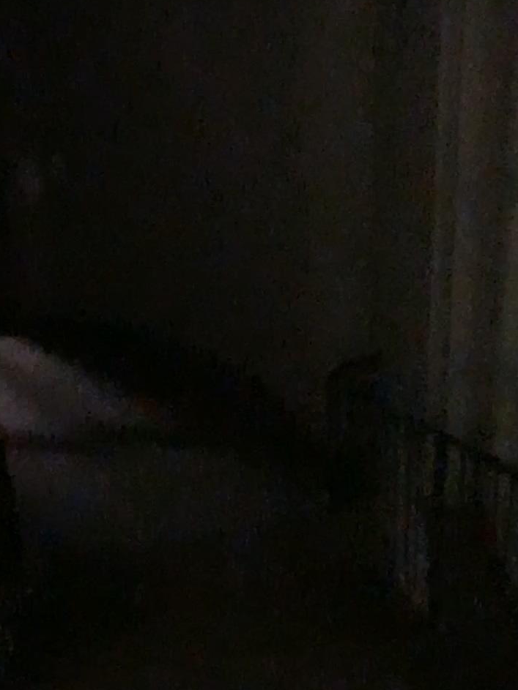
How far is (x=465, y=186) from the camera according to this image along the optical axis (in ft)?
15.0

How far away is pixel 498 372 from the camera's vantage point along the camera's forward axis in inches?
177

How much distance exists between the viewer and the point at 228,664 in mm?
4254

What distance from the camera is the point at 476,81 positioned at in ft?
14.3

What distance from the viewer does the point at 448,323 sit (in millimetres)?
4894
